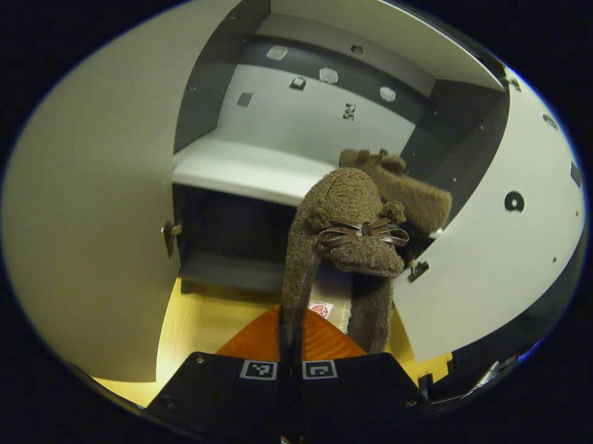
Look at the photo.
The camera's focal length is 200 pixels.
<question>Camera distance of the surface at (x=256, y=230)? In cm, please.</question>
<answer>That's 37.3 centimeters.</answer>
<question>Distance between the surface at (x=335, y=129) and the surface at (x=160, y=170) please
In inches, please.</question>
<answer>Straight line: 16.4 inches.</answer>
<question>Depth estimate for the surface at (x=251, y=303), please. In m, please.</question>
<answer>The camera is 0.363 meters from the surface at (x=251, y=303).</answer>
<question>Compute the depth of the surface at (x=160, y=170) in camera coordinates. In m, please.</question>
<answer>It's 0.160 meters away.</answer>
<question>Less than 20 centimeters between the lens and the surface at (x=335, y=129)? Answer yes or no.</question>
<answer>No.</answer>
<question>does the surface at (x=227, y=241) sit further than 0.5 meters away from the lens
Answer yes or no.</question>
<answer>No.</answer>
